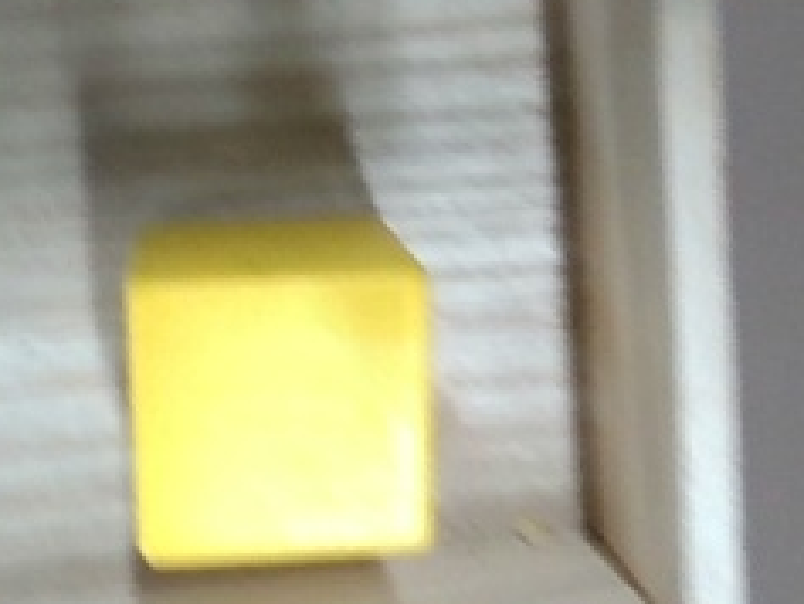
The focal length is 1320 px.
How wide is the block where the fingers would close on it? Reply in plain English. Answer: The estimated width of the block is 4.9 cm.
